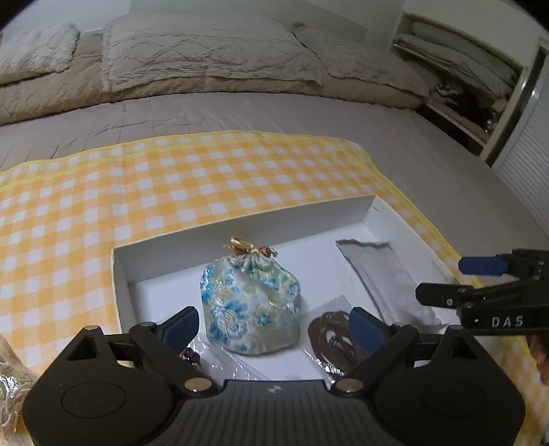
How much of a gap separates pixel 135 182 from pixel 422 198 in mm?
534

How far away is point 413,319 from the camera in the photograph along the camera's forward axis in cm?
23.2

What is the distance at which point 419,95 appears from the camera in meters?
0.995

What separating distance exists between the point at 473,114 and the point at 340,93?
864 millimetres

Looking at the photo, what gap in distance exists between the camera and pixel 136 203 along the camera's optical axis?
278 millimetres

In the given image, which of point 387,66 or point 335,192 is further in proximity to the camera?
point 387,66

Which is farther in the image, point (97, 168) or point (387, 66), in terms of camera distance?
point (387, 66)

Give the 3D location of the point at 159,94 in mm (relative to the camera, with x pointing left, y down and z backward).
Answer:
(304, -412, -535)

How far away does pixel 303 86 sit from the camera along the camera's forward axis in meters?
0.731

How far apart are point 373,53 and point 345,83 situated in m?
0.359

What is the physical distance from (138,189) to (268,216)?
0.601 ft

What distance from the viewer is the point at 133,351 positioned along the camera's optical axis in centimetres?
7.8

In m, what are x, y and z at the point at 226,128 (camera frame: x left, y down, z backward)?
(0.094, -0.239, -0.453)

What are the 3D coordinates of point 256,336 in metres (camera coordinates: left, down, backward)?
(0.014, 0.063, -0.182)

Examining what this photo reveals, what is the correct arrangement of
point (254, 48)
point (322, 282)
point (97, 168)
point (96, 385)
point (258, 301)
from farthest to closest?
point (254, 48)
point (97, 168)
point (322, 282)
point (258, 301)
point (96, 385)

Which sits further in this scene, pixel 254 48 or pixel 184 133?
pixel 254 48

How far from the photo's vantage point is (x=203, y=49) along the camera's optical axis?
0.537 meters

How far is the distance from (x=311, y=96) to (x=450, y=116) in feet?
2.889

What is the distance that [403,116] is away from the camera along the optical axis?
3.039 ft

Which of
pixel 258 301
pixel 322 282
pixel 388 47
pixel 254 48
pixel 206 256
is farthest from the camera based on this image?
pixel 388 47

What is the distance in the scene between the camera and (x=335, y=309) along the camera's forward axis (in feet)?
0.796

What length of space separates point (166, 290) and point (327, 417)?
19.7cm

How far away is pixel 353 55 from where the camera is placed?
2.595 ft
